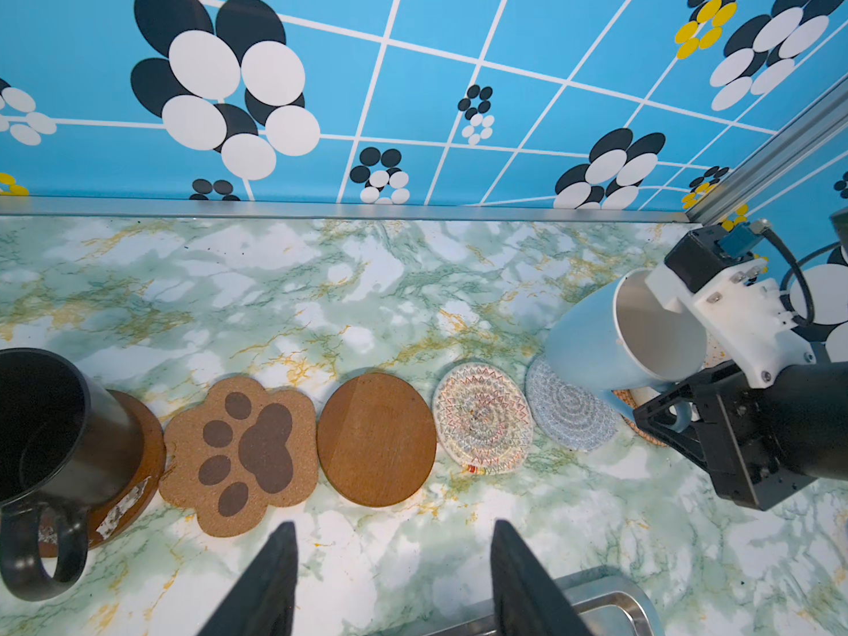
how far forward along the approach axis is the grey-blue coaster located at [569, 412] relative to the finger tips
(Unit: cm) 26.1 cm
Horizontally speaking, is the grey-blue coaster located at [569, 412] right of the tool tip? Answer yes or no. yes
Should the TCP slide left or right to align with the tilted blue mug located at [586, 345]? right
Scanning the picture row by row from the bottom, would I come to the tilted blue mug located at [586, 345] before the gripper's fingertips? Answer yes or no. no
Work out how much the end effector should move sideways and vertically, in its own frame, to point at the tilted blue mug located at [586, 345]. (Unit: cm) right: 16.0 cm, down: 6.7 cm
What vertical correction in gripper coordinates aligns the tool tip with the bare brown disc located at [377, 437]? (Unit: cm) down: 15.5 cm
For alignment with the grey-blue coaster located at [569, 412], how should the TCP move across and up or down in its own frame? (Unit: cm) right: 19.2 cm, down: 17.5 cm
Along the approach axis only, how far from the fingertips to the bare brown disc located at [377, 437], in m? 0.204 m
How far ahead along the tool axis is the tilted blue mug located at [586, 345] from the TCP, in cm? 20.7 cm
